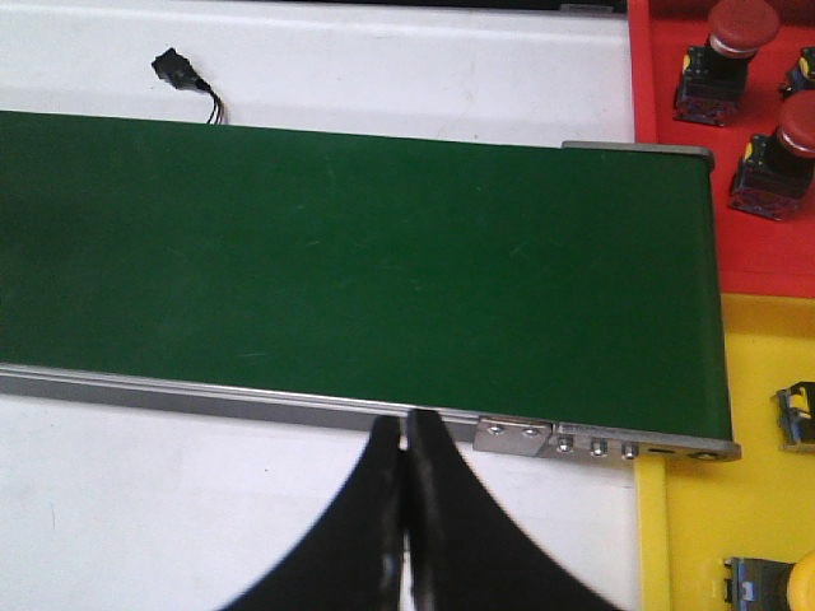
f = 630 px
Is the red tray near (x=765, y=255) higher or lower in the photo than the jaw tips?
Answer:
Higher
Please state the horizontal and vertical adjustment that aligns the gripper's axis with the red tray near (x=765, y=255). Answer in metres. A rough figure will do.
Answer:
Right: 0.21 metres / down: 0.04 metres
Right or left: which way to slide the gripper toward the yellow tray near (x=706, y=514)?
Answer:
Right
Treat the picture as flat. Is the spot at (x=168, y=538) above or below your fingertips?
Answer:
Below
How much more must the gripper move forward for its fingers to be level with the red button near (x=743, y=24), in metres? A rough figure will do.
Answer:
0.29 metres
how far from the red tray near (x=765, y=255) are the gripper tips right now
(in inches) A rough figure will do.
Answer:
14 inches
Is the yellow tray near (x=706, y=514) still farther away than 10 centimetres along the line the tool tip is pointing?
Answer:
Yes
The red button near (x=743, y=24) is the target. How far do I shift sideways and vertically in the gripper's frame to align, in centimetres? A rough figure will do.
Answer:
Right: 19 centimetres / up: 9 centimetres
